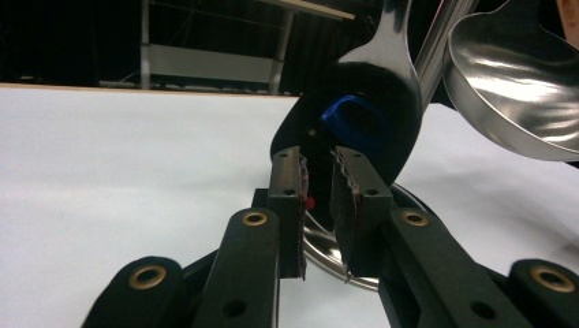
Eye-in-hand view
[INFO] measured depth of point column 109, row 77 (centimeters): 168.2
[INFO] range to point column 529, row 207 (centimeters): 32.7
[INFO] point column 197, row 155 to point column 53, row 19 dist (centimeters): 157.3
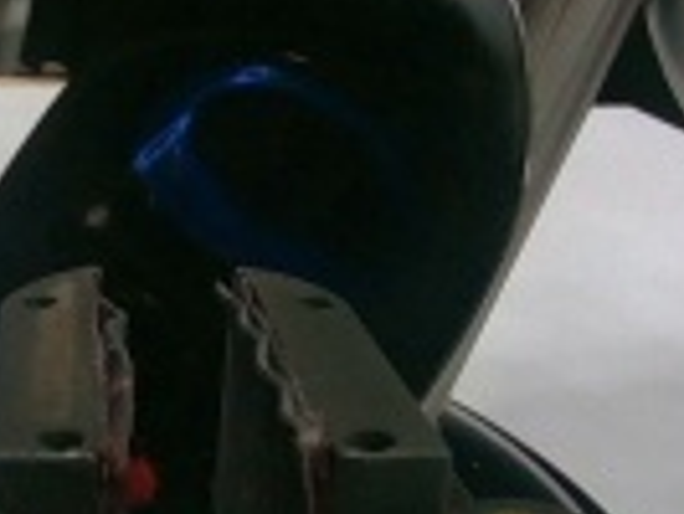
[INFO] measured depth of point column 465, row 239 (centimeters): 15.6
[INFO] range to point column 558, row 372 (centimeters): 35.7
[INFO] point column 105, row 480 to point column 568, row 208 dist (centimeters): 45.9
